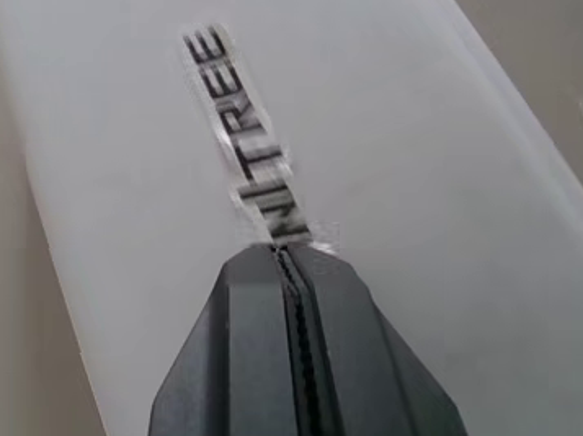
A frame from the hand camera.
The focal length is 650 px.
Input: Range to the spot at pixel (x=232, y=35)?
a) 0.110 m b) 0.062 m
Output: a) 0.110 m
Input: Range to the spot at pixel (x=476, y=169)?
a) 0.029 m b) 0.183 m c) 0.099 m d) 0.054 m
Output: c) 0.099 m
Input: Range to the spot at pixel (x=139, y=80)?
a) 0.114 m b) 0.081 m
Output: a) 0.114 m
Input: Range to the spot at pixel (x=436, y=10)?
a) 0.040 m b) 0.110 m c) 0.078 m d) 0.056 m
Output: b) 0.110 m
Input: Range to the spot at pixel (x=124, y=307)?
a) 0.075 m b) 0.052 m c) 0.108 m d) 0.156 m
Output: c) 0.108 m
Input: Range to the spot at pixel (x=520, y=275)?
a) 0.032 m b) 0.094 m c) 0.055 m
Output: b) 0.094 m
